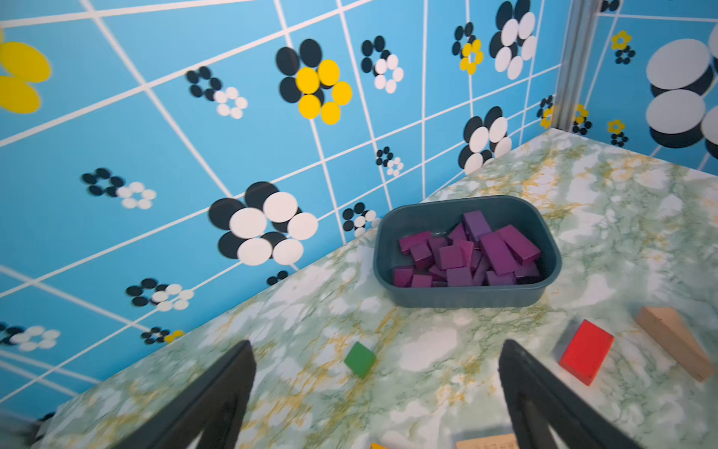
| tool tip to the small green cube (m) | 0.270 |
